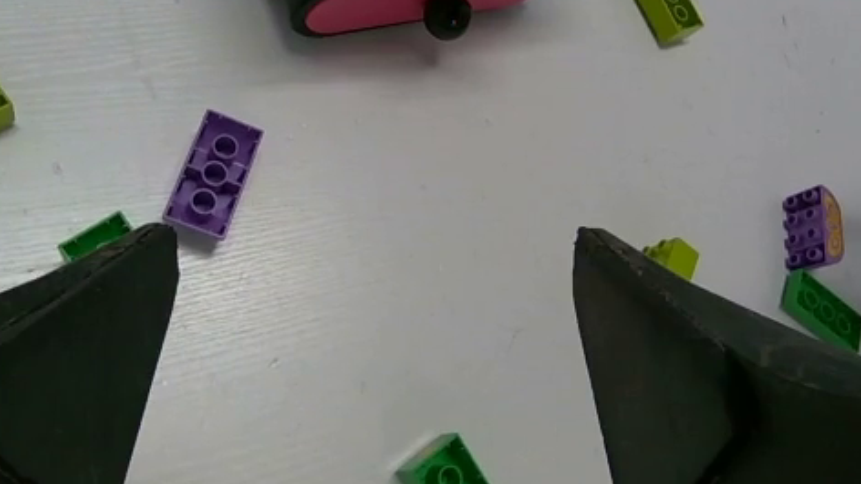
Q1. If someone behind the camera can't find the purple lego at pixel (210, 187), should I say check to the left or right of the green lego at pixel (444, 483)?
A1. left

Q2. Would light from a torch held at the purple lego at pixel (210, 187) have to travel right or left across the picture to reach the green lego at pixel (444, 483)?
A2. right

